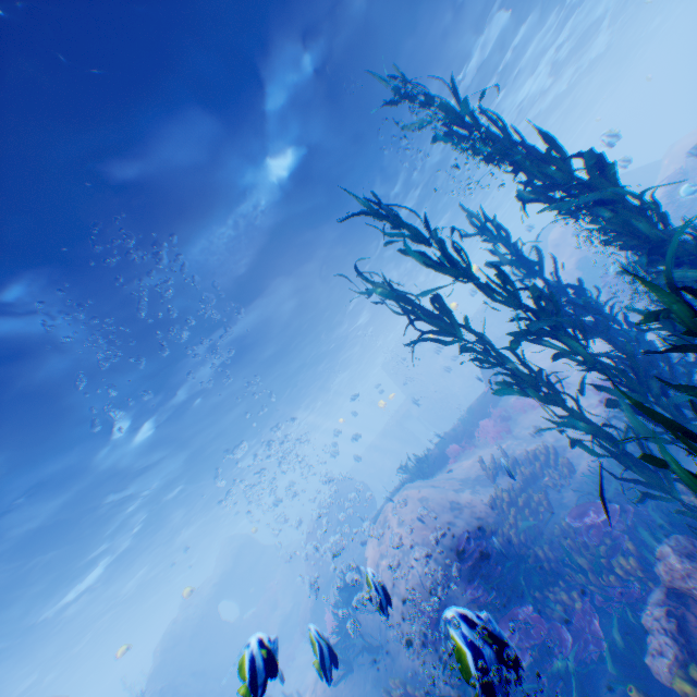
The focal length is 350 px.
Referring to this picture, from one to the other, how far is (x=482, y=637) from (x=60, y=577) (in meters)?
23.2

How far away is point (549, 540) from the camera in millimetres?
8938

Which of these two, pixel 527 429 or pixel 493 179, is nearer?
pixel 527 429

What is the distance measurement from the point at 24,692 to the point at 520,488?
39279 mm

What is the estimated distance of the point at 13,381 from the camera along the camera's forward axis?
800cm

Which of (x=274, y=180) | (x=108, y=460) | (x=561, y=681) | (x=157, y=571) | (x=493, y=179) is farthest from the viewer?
(x=157, y=571)

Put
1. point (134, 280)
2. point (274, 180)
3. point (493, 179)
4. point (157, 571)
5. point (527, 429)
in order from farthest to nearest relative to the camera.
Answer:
point (157, 571)
point (493, 179)
point (527, 429)
point (274, 180)
point (134, 280)

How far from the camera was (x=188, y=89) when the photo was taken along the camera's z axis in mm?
6688

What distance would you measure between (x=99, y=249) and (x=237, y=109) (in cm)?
431

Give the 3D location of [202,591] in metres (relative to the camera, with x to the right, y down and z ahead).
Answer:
(-12.94, 21.51, 30.80)

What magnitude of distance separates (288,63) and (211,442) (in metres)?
18.9

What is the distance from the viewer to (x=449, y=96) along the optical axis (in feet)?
48.1

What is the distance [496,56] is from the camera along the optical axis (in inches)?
608

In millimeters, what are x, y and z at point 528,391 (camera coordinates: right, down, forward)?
(2630, 628, 5086)

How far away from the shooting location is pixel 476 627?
2.35m

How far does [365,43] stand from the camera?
9.24 metres

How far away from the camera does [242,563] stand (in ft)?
112

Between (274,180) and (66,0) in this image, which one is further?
(274,180)

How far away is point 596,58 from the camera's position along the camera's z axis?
29844 mm

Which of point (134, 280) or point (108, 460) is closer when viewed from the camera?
point (134, 280)

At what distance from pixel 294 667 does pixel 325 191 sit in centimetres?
2730

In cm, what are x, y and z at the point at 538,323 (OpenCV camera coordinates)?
(252, -32, 462)

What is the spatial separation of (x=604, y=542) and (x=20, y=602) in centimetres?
2312
